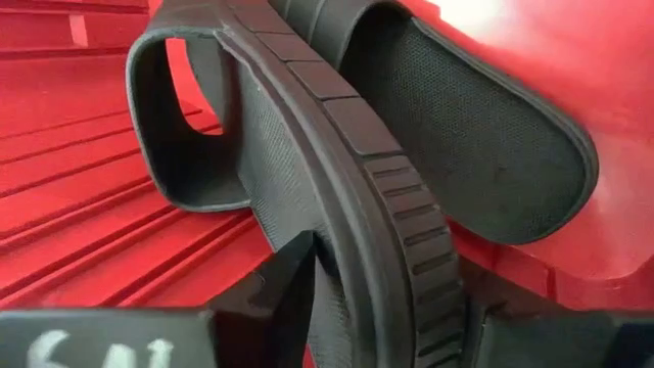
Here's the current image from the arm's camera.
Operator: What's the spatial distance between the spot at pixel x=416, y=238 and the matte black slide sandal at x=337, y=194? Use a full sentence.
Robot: The actual distance between the spot at pixel x=416, y=238 and the matte black slide sandal at x=337, y=194 is close to 2.0 centimeters.
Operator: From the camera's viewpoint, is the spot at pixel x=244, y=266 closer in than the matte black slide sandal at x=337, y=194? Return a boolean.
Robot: false
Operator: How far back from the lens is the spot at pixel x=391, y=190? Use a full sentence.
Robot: The camera sees the spot at pixel x=391, y=190 at a depth of 7.8 centimeters.
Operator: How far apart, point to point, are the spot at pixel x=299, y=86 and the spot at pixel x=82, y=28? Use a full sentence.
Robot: The distance of the spot at pixel x=299, y=86 from the spot at pixel x=82, y=28 is about 24.0 centimeters.
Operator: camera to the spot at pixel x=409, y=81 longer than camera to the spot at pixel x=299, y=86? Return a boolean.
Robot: true
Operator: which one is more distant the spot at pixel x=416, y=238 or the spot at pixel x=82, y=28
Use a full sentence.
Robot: Comparing the spot at pixel x=82, y=28 and the spot at pixel x=416, y=238, the more distant object is the spot at pixel x=82, y=28.
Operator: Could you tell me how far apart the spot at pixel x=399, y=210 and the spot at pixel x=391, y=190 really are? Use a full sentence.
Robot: The straight-line distance between the spot at pixel x=399, y=210 and the spot at pixel x=391, y=190 is 0.5 centimeters.
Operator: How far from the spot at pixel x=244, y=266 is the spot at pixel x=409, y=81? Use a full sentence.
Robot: distance from the spot at pixel x=409, y=81 to the spot at pixel x=244, y=266 is roughly 12.4 centimeters
